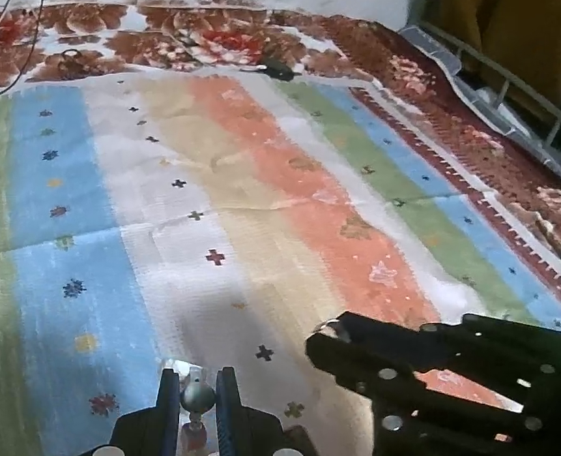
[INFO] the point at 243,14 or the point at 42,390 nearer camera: the point at 42,390
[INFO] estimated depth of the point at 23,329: 27.7 centimetres
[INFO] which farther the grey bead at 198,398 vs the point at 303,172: the point at 303,172
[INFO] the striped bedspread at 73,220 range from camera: 38.4 centimetres
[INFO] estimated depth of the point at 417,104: 101.7 centimetres
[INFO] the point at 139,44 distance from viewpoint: 76.7 centimetres
